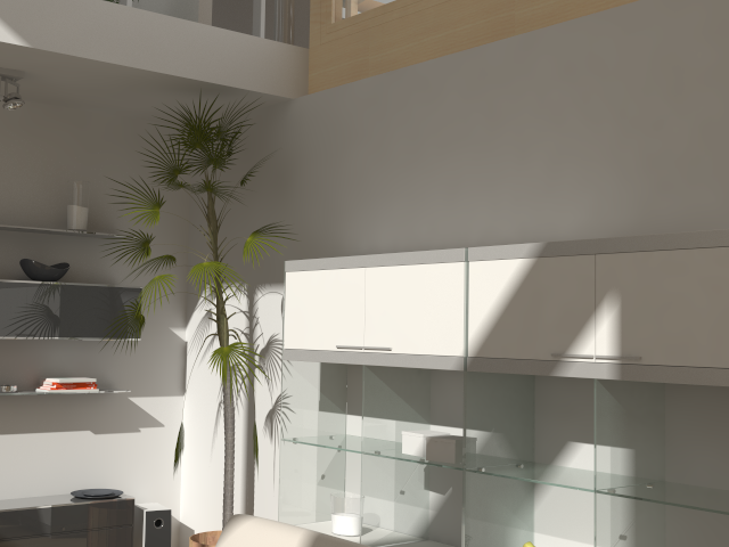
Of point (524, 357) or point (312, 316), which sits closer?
point (524, 357)

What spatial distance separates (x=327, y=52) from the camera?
551 cm

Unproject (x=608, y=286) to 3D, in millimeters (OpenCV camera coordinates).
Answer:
(818, 43, 3409)

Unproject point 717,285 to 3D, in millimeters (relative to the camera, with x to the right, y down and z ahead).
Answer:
(1073, 36, 3105)

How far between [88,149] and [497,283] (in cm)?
312

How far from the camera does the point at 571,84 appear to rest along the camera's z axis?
408cm

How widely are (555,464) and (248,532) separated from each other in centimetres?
149

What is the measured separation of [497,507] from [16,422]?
2.96 m

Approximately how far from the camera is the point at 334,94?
5.28 m

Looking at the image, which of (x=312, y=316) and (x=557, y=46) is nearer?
(x=557, y=46)

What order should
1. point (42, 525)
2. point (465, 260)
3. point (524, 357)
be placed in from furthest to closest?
1. point (42, 525)
2. point (465, 260)
3. point (524, 357)

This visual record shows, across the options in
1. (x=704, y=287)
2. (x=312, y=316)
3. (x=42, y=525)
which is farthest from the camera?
(x=42, y=525)

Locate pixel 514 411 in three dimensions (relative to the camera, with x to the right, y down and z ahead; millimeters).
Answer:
(597, 551, 4056)

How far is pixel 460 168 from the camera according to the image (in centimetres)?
453

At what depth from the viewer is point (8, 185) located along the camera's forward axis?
563 centimetres

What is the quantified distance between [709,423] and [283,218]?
2.74 m

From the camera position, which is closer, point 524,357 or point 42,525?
point 524,357

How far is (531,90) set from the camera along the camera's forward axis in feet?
13.9

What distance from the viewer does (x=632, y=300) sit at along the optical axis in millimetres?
3334

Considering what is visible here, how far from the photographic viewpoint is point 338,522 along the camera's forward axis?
4604mm

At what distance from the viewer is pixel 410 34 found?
16.4 feet

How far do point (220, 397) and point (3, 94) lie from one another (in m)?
2.12

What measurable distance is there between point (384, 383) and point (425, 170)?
102 cm
